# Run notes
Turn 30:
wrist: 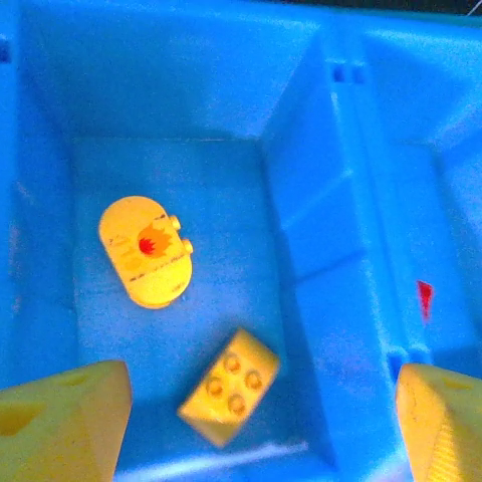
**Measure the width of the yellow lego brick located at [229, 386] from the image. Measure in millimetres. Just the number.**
33

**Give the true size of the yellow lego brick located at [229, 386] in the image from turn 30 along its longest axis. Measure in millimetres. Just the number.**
59

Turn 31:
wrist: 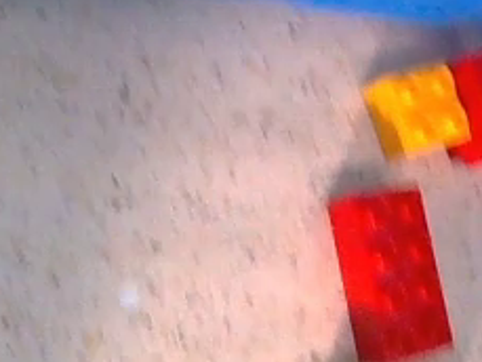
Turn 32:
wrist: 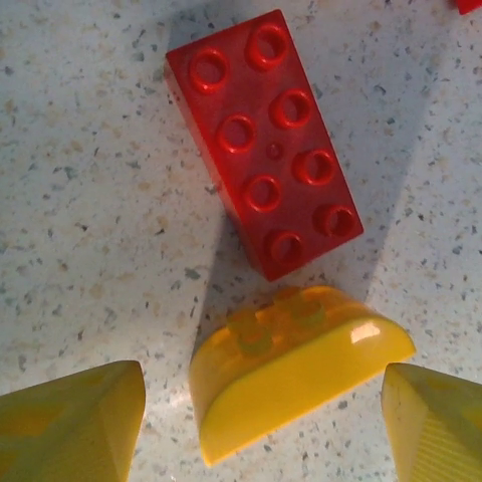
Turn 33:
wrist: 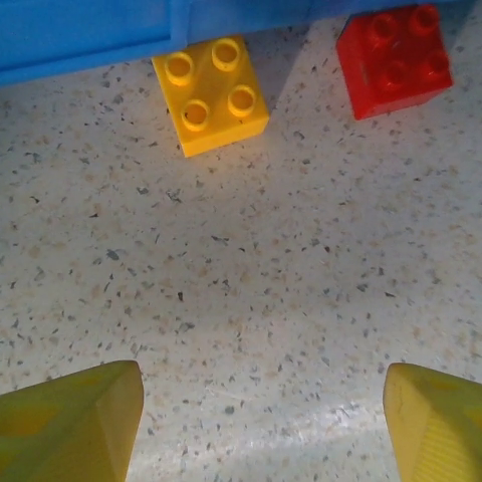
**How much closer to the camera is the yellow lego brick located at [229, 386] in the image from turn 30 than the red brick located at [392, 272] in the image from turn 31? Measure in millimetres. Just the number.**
83

